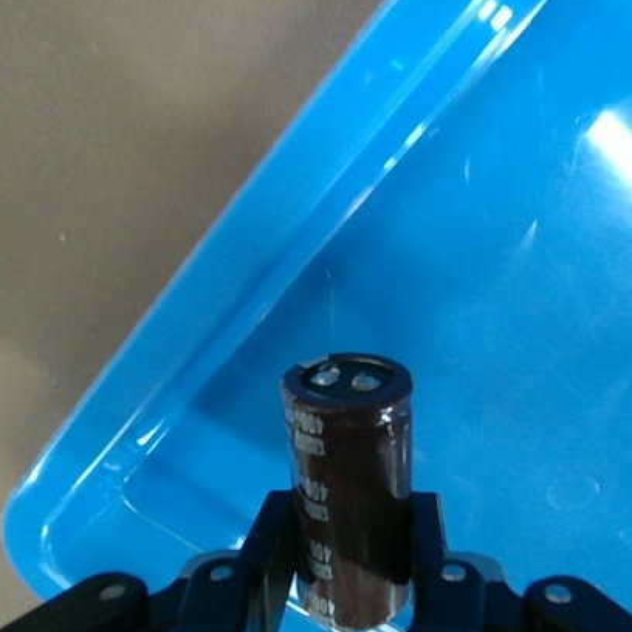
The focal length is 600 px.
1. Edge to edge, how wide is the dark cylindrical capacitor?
0.026 metres
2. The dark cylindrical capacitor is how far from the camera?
0.129 metres
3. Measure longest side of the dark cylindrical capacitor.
0.066 metres
